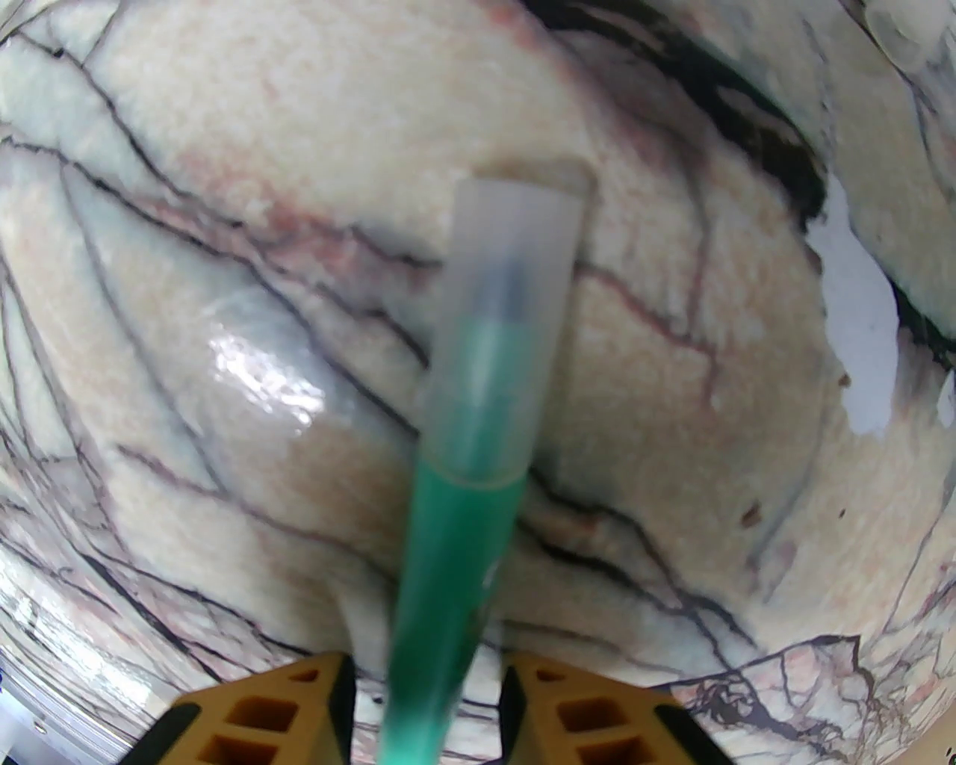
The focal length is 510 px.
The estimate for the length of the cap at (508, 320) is 3.8 centimetres.
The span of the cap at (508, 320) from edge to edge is 1.5 centimetres.
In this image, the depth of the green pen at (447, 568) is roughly 6.8 centimetres.
